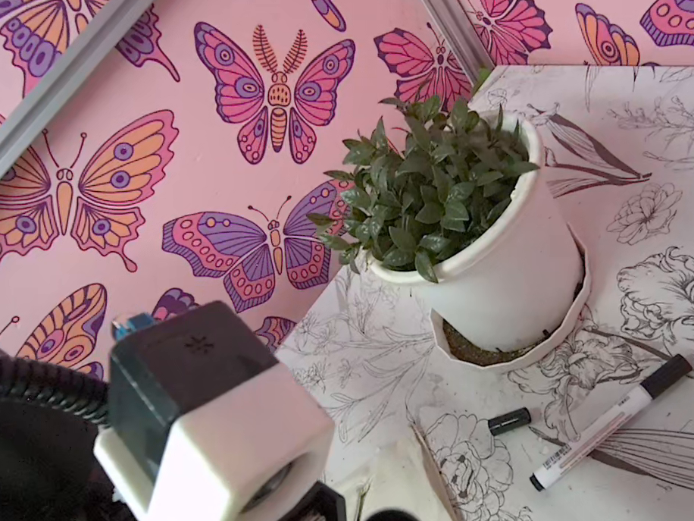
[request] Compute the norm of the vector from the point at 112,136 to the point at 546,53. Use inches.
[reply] About 22.3 inches.
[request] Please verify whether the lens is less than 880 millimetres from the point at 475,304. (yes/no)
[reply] Yes.
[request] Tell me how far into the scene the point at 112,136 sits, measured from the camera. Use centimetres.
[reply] About 65.1 centimetres.
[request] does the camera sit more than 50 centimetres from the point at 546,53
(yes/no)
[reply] Yes.
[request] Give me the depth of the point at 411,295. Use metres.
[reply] About 0.601 metres.
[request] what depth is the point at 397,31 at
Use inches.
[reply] About 29.9 inches.
